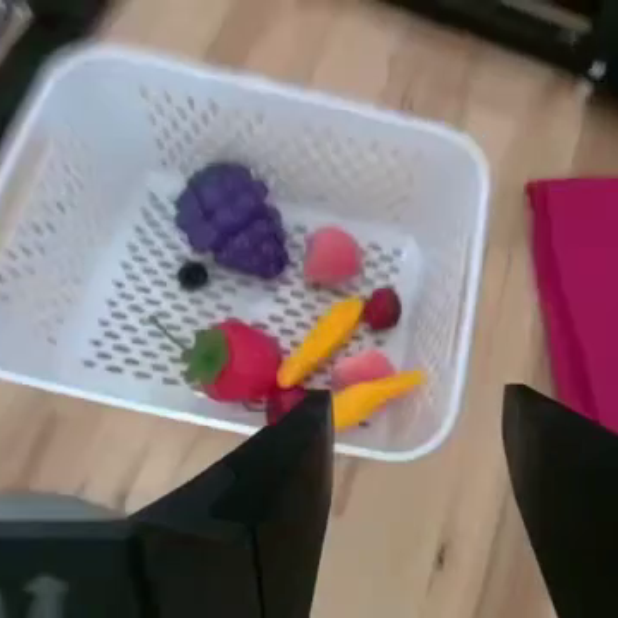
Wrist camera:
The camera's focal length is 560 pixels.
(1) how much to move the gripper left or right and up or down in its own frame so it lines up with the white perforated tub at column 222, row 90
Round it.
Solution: left by 7 cm, up by 7 cm
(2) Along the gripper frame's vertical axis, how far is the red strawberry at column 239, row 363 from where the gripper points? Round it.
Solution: down by 5 cm
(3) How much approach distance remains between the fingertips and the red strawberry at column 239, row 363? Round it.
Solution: 13 cm
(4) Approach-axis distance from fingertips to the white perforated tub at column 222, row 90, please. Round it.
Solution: 17 cm
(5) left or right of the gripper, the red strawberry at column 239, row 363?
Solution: left
